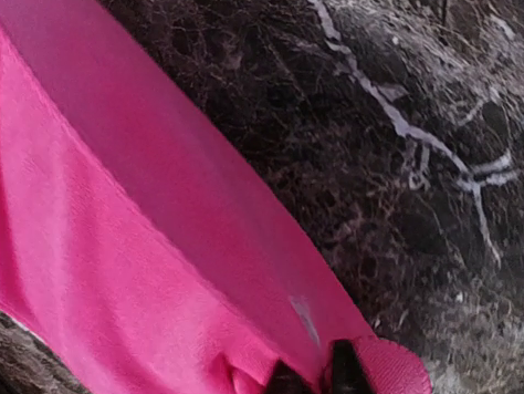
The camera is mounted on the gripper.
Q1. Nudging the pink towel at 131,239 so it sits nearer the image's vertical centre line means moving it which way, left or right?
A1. right

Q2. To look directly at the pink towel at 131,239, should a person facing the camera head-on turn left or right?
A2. right

